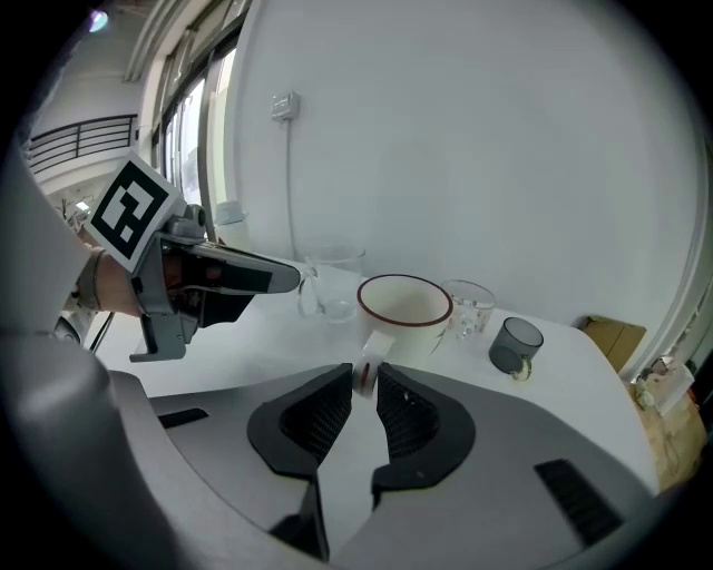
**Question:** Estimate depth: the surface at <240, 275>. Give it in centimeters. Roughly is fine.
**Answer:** 12 cm.

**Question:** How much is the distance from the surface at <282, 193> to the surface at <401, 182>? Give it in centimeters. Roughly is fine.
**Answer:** 40 cm.

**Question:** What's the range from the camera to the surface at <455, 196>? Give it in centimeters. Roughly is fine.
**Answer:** 35 cm.

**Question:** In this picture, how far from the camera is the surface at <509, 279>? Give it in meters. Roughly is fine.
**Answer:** 0.38 m.

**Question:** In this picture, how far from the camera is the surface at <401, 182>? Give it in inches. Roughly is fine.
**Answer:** 15 in.

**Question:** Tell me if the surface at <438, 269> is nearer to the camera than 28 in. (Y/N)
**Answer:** Y.

